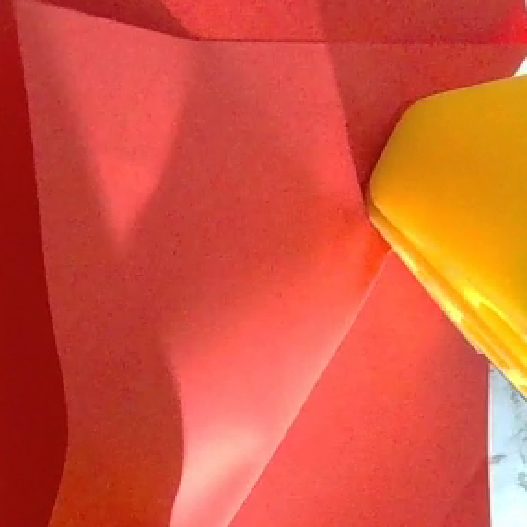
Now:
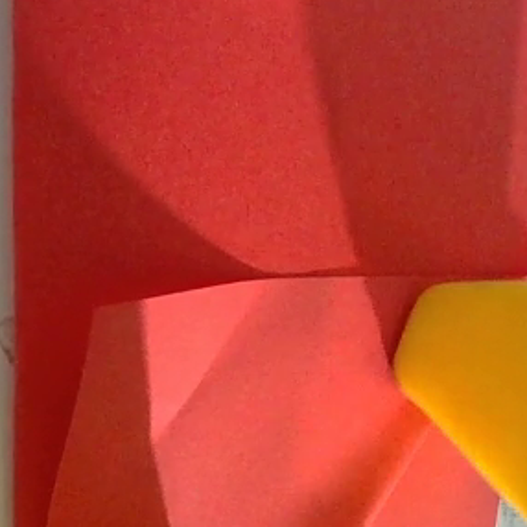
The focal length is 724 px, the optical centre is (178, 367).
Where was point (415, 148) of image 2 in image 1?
out of view
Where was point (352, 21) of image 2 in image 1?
out of view
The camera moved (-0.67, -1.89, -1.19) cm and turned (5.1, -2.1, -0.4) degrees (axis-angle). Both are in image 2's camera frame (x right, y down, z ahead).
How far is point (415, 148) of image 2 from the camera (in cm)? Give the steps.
Match in image 1: out of view, so can't triangulate
Estimated depth ≈ 10.4 cm
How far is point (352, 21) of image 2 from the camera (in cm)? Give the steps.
Match in image 1: out of view, so can't triangulate
Estimated depth ≈ 9.3 cm
